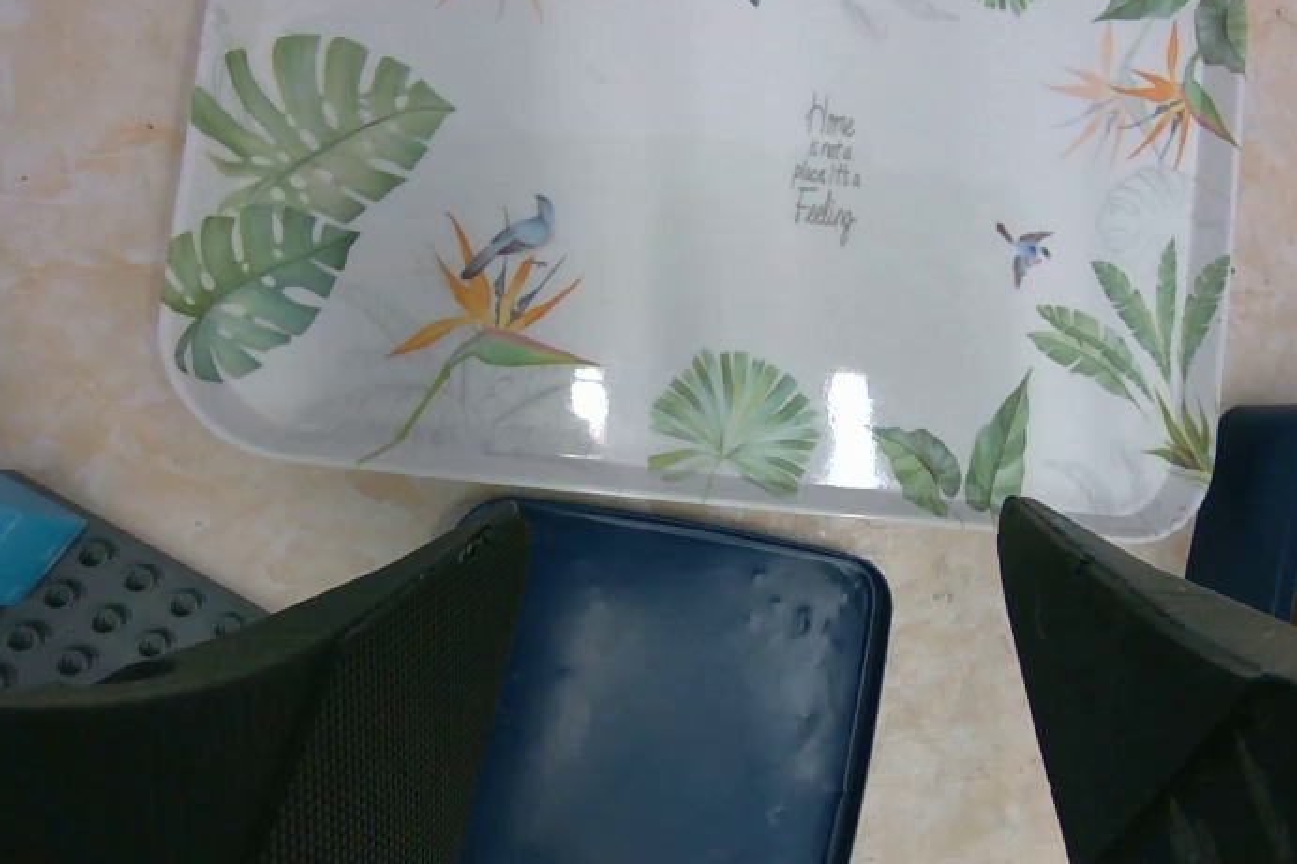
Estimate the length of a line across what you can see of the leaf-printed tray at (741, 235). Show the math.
Real span ≈ 45.4 cm
Edge pixels: (184, 167), (1228, 256)
Apparent span = √((1228 - 184)² + (256 - 167)²) = 1048 px
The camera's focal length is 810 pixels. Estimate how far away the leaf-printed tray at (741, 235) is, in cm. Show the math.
Distance = focal length × real span / apparent span = 810 × 45.4 / 1048 = 35.1 cm
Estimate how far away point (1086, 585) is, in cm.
10.7
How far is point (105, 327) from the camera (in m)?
0.280
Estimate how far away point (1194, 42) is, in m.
0.418
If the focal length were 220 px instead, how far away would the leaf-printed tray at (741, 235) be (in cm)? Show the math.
Distance = focal length × real span / apparent span = 220 × 45.4 / 1048 = 9.5 cm
